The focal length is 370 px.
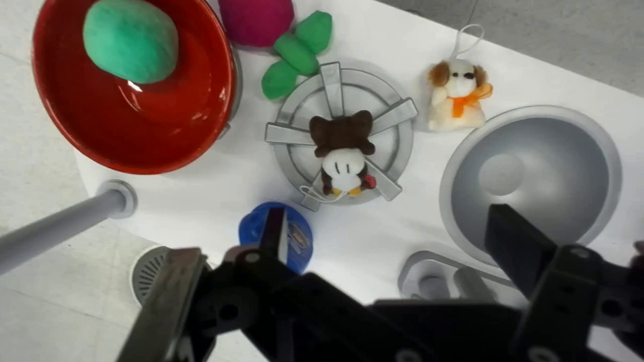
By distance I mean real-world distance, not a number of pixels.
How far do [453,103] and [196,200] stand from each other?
0.927 feet

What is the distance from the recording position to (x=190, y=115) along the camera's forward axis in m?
0.37

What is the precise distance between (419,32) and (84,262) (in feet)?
3.52

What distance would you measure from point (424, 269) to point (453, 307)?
0.31 metres

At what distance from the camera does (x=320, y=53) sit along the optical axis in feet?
1.17

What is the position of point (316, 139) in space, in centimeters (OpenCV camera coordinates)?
(-0.5, -3.9, 33.1)

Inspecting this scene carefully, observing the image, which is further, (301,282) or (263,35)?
(263,35)

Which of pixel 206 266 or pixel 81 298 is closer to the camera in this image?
pixel 206 266

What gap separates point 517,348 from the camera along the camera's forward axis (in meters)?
0.07

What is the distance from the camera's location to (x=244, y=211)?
0.41m

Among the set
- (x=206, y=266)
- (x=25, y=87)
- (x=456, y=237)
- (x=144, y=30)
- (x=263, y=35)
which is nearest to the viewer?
(x=206, y=266)

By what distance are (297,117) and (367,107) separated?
0.232 feet

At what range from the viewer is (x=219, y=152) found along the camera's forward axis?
0.39 m

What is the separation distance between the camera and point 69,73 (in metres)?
0.32

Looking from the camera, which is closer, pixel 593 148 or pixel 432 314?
pixel 432 314

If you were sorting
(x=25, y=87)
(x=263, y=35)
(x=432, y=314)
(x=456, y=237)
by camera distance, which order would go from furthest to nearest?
(x=25, y=87) > (x=456, y=237) > (x=263, y=35) > (x=432, y=314)

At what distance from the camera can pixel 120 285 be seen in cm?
103.1

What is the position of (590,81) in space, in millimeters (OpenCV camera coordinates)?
(249, -94, 343)

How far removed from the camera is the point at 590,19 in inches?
29.04

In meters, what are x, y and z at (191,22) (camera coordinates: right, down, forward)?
(-0.118, -0.143, 0.331)

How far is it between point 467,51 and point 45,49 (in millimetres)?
353

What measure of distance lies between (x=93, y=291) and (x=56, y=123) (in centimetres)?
91.9

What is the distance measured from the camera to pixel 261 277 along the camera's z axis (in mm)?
107
